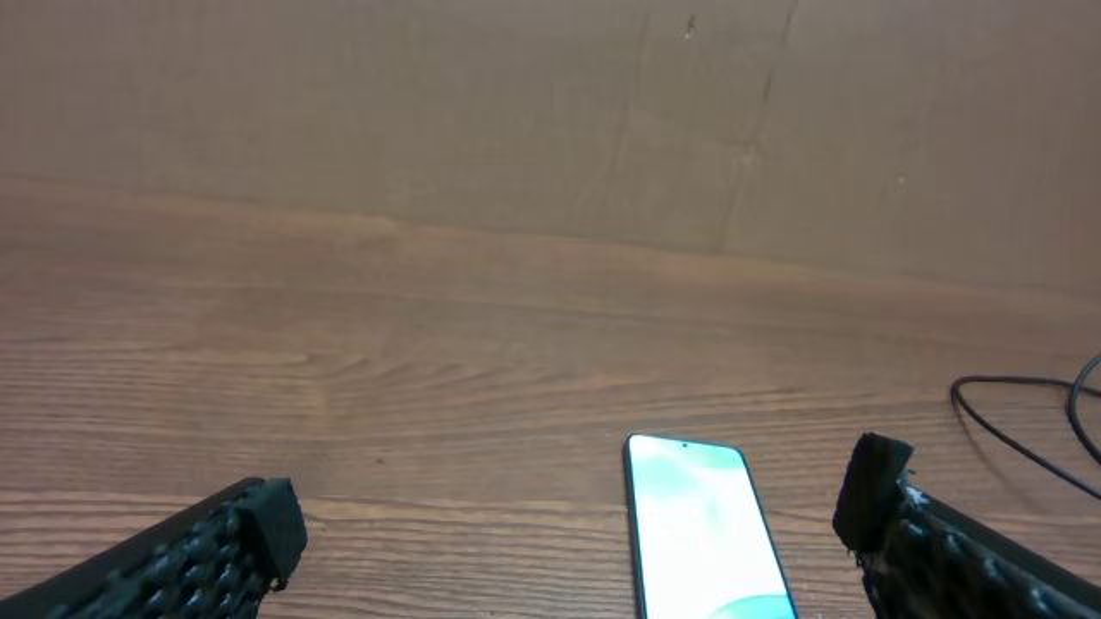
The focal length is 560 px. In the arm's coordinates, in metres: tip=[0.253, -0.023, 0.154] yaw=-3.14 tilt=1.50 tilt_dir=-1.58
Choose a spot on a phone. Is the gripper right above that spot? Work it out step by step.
Phone: at (709, 575)
Where the gripper would land: below the image
Error right in the image ≈ 0.107 m
Error up in the image ≈ 0.107 m
Image right, in the arm's axes = (cos(yaw), sin(yaw)) = (cos(-3.14), sin(-3.14)) = (-1.000, -0.002)
Image up, in the arm's axes = (-sin(yaw), cos(yaw)) = (0.002, -1.000)
Move = error right · image right + error up · image up = 0.107 · (-1.000, -0.002) + 0.107 · (0.002, -1.000) = (-0.107, -0.107) m
New position = tip + move = (0.253, -0.023) + (-0.107, -0.107) = (0.146, -0.130) m
Length of the move = √((-0.107)² + (-0.107)²) = 0.151 m
Lined up (within 0.02 m)? 0.151 ≥ 0.02, so no
